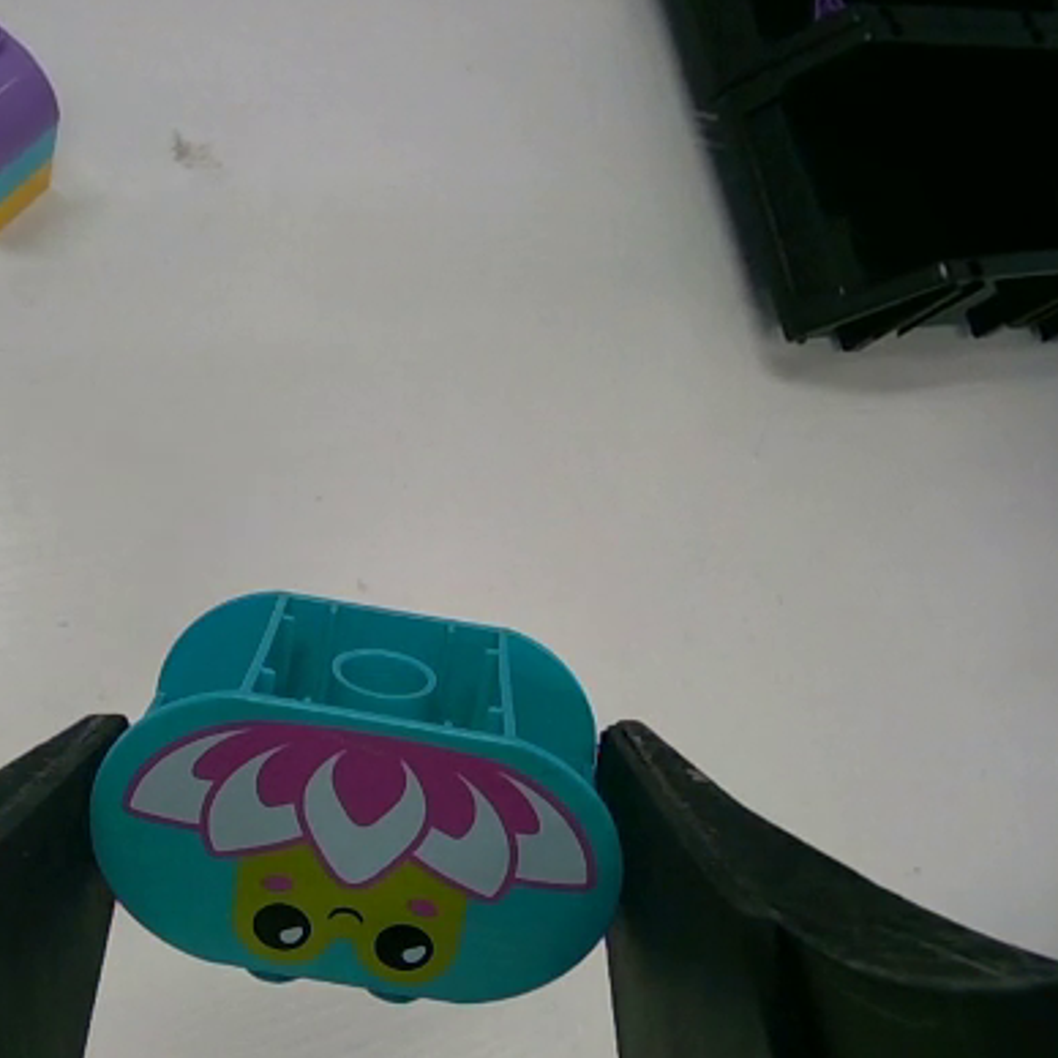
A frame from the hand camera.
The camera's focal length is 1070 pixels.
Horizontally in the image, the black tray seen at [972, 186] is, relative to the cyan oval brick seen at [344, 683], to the right.
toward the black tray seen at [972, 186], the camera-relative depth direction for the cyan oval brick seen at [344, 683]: farther
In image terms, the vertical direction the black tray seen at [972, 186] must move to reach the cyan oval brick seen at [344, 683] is down.
